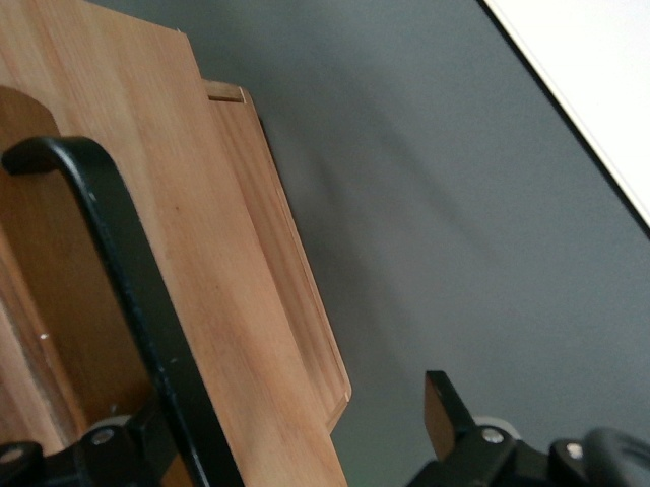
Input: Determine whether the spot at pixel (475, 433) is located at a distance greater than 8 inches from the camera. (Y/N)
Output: N
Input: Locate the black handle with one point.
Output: (122, 254)
